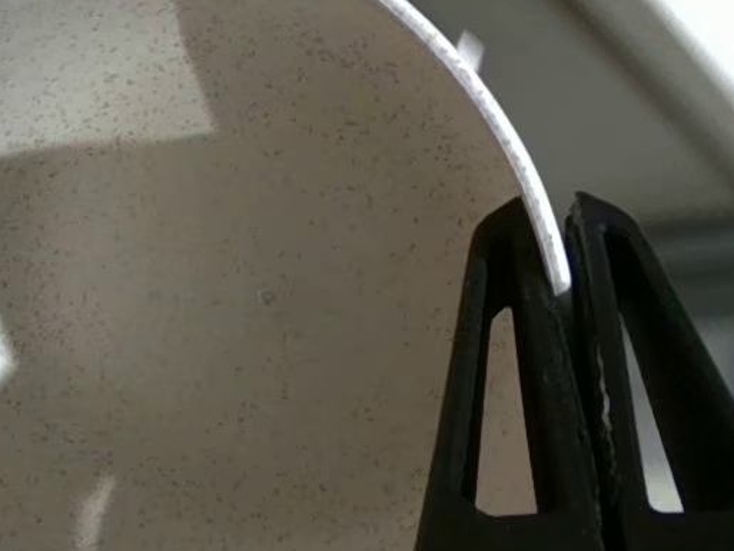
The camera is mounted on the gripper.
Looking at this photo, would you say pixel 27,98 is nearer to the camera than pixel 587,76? Yep.
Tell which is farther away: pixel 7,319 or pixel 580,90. pixel 580,90
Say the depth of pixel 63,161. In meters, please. It's 0.180 m away.
